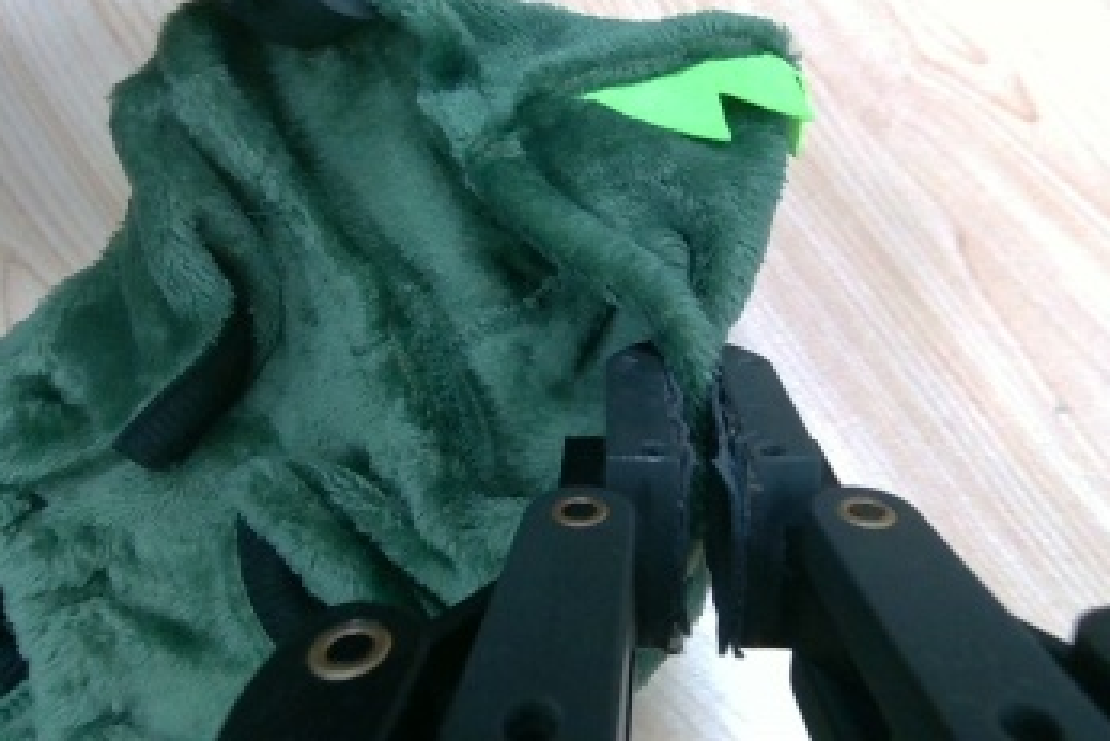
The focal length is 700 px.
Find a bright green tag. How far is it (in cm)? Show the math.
Position in the image: (668, 101)
Endpoints: (694, 137), (706, 61)
Size in pixels = sqrt((706 - 694)**2 + (137 - 61)**2) = 77 px
Actual size ~ 1.3 cm
Depth = focal length * actual size / size in pixels = 700 * 1.3 / 77 = 11.8 cm
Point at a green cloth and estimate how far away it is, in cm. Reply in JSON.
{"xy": [457, 232], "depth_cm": 12.5}
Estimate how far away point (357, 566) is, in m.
0.114
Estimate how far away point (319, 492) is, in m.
0.121
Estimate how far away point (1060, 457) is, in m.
0.192
